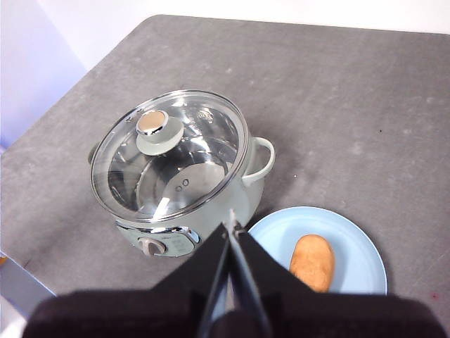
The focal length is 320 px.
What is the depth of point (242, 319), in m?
0.08
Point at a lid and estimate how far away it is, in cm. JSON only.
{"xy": [183, 170], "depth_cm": 59.4}
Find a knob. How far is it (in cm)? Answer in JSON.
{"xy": [152, 246], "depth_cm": 42.8}
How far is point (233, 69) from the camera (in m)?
0.76
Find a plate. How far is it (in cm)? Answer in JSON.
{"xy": [360, 272], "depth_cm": 42.3}
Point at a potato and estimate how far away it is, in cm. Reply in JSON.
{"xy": [313, 256], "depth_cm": 39.9}
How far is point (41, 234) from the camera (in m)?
0.61
